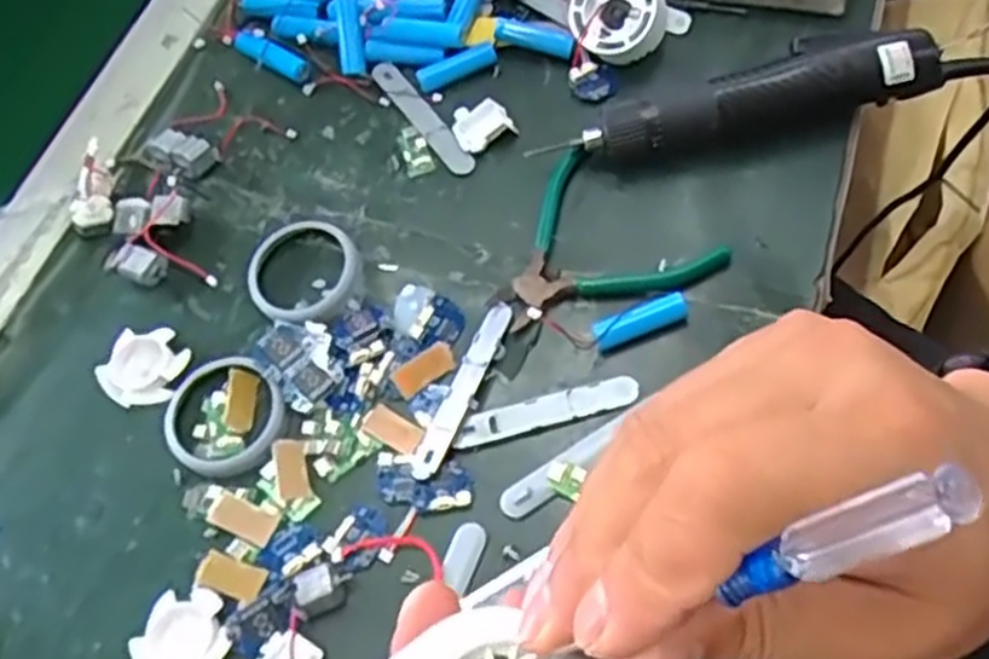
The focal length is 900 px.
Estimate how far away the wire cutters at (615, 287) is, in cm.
47.9
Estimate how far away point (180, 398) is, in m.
0.44
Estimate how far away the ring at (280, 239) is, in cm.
48.3
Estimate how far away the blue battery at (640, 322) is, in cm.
46.1
